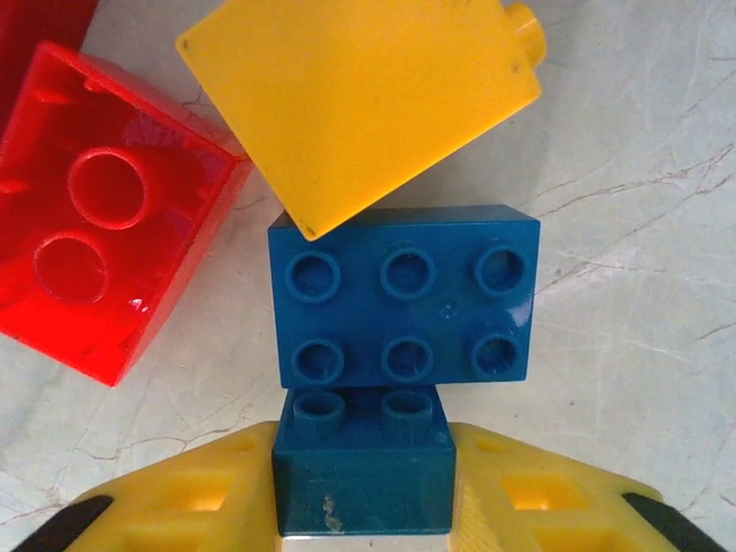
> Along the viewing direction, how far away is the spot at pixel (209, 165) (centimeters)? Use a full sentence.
Along the camera's viewing axis, the spot at pixel (209, 165) is 7 centimeters out.
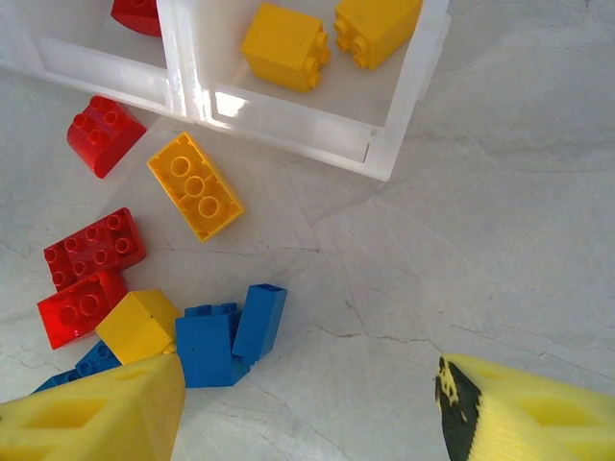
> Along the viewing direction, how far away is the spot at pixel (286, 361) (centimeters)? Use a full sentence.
Along the camera's viewing axis, the spot at pixel (286, 361) is 23 centimeters out.
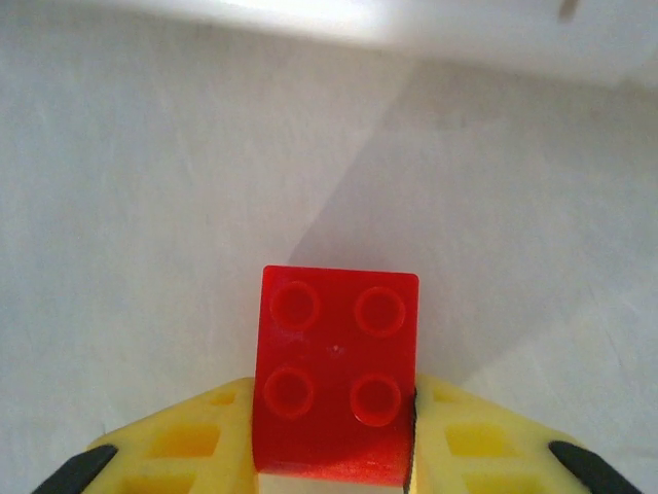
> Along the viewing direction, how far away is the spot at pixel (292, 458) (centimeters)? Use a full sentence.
Along the camera's viewing axis, the spot at pixel (292, 458) is 7 centimeters out.
